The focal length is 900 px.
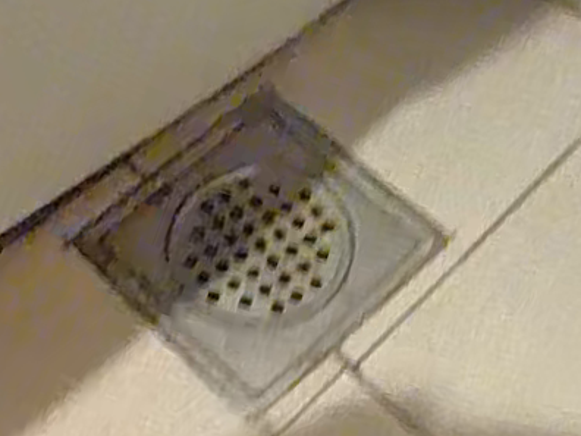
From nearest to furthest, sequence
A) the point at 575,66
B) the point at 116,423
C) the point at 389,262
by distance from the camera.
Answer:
1. the point at 116,423
2. the point at 389,262
3. the point at 575,66

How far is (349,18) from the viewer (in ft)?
2.04

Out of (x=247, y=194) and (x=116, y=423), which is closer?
(x=116, y=423)

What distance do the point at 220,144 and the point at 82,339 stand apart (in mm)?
148

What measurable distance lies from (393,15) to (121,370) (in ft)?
0.98

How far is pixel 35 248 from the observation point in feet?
1.72

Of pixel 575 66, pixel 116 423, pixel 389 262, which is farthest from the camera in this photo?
pixel 575 66

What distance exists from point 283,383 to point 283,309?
0.164 feet

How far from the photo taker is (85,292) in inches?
20.38

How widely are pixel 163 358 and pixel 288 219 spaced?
0.371 ft

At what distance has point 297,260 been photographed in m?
0.54

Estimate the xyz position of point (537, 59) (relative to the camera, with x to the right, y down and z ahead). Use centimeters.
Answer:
(16.6, -10.6, 59.7)

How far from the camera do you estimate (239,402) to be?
48.3cm

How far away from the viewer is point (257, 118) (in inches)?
22.71

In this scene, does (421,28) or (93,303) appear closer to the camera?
(93,303)

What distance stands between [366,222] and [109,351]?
16.5cm

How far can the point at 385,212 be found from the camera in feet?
1.78

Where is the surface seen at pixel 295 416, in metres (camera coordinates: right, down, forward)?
(0.003, 0.105, 0.477)

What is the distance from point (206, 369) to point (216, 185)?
4.63 inches

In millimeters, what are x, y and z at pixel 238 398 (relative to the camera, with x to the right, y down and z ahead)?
(-28, 96, 484)

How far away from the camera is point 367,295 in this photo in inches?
20.34

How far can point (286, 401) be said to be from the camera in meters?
0.48

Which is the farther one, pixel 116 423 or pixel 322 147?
pixel 322 147
